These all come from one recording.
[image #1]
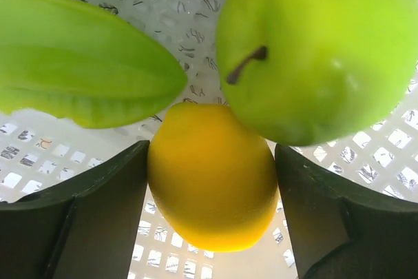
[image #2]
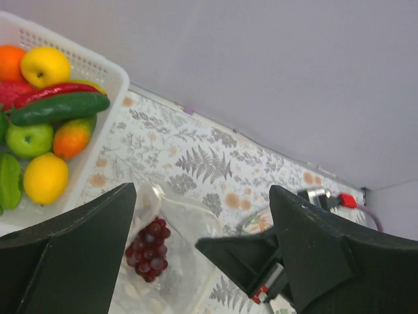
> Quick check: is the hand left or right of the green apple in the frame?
right
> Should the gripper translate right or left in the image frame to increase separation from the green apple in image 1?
left
